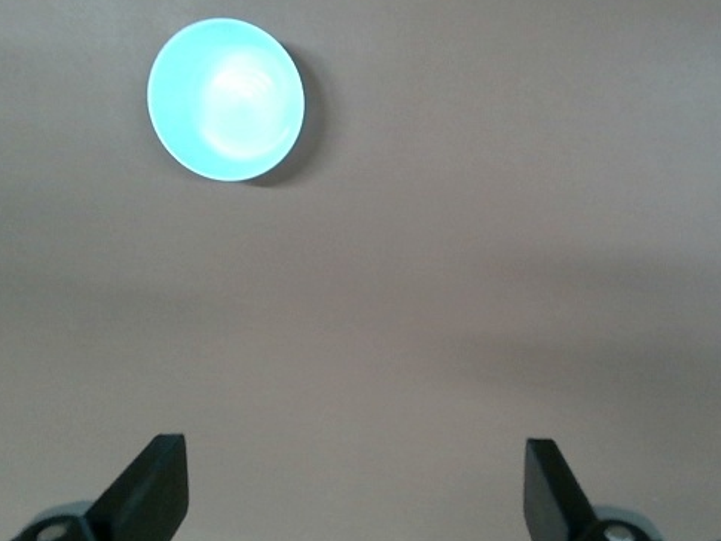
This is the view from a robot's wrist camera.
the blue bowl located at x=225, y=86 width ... 0.120 m
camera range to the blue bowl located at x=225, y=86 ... 0.468 m
